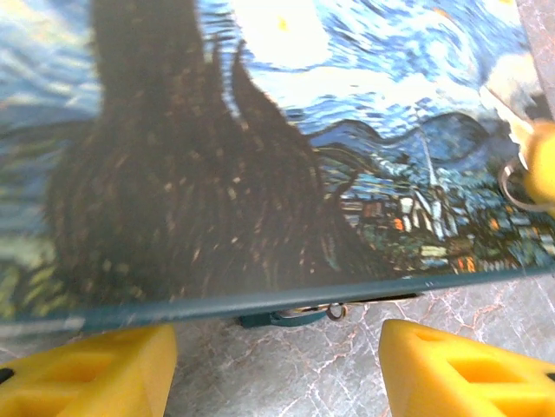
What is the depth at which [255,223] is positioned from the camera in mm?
60

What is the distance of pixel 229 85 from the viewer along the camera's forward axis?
0.066 metres

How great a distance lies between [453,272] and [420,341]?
0.70 inches

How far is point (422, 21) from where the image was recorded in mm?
101

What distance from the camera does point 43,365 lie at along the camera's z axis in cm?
6.6

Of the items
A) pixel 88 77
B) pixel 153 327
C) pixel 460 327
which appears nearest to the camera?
pixel 88 77

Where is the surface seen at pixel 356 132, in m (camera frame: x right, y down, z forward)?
(0.019, -0.017, 0.077)

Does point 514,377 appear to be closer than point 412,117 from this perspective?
Yes

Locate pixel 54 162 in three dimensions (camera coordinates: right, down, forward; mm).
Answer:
(-32, -7, 49)

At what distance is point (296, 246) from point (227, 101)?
0.030 meters

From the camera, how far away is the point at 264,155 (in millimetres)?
65

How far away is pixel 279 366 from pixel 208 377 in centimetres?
2.8

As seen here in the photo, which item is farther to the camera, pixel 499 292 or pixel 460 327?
pixel 499 292

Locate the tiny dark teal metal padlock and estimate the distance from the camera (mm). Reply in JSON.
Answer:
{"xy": [282, 319], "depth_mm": 135}

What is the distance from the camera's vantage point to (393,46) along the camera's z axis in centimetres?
9.1

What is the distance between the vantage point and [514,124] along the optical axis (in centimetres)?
10.9

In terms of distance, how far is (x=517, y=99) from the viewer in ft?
0.374
